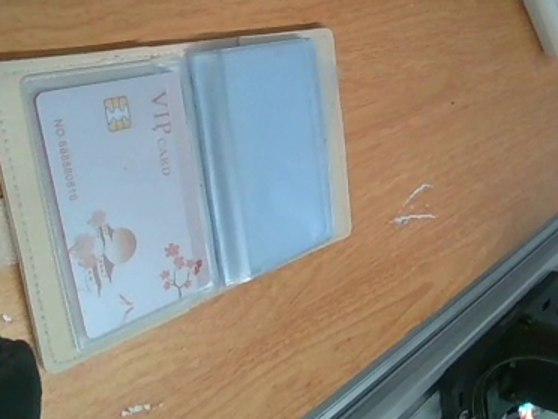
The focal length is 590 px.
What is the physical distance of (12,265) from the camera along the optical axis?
19.2 centimetres

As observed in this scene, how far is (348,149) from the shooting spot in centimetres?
30.1

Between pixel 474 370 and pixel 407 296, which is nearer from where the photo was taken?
pixel 407 296

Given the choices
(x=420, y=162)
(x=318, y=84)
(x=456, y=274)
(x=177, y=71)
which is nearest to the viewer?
(x=177, y=71)

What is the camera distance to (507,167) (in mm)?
434

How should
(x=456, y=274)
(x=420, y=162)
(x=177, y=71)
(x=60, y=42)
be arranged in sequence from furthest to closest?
(x=456, y=274) > (x=420, y=162) > (x=177, y=71) > (x=60, y=42)

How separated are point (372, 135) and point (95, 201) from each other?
0.163m

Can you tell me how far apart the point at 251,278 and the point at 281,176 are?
4.5 cm

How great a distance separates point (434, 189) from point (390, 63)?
91 mm

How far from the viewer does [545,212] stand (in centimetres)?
49.6

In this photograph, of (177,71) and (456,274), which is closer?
(177,71)

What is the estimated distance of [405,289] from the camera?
35.6 centimetres

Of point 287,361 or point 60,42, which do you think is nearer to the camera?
point 60,42

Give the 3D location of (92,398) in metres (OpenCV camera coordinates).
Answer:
(-0.067, 0.068, 0.220)

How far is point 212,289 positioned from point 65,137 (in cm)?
8.6

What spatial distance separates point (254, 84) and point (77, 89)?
0.233 ft

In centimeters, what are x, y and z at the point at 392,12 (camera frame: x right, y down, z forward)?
(6.2, -10.8, 31.2)

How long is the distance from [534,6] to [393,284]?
0.224 m

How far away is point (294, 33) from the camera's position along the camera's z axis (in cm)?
25.9

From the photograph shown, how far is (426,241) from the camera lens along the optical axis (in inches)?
14.43

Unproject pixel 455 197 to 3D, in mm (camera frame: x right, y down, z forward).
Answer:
(117, -8, 384)

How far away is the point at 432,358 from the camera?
388 mm

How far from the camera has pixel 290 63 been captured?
250 millimetres
